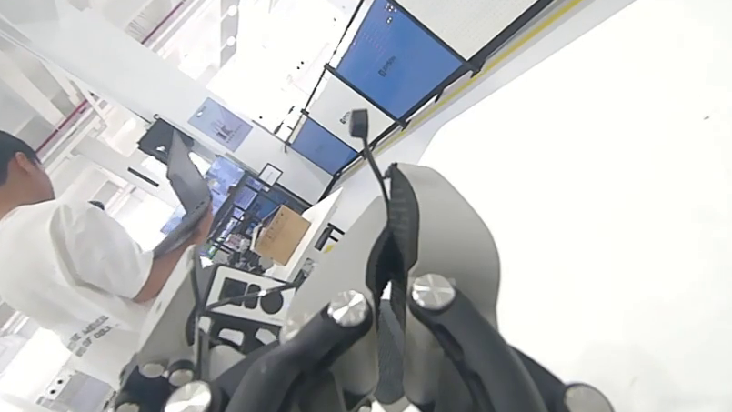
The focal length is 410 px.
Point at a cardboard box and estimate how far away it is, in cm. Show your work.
Pixel: (285, 231)
Endpoints: (268, 258), (296, 213)
Apparent size = √((296 - 268)² + (258 - 213)²) = 53 px
Physical size ≈ 22.4 cm
Depth = focal length · physical size / apparent size = 410 · 22.4 / 53 = 173.3 cm
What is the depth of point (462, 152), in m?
0.617
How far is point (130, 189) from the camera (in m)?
5.058
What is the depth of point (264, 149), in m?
4.755
